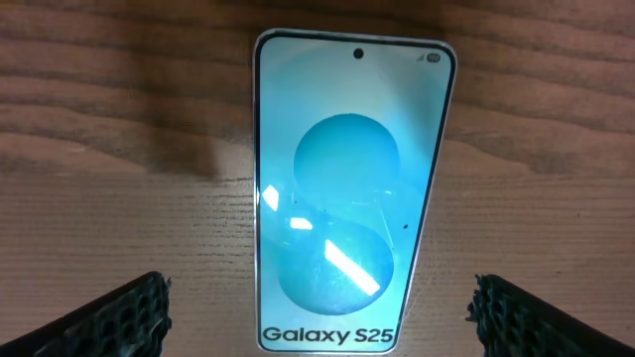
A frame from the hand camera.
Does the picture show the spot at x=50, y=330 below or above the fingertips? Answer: Below.
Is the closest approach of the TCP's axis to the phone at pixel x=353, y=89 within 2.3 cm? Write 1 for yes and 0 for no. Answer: 0
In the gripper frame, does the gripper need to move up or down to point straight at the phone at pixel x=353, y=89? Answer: Up.
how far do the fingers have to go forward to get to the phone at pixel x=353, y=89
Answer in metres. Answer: Approximately 0.043 m.
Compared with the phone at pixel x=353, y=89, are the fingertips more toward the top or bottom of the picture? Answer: Bottom.
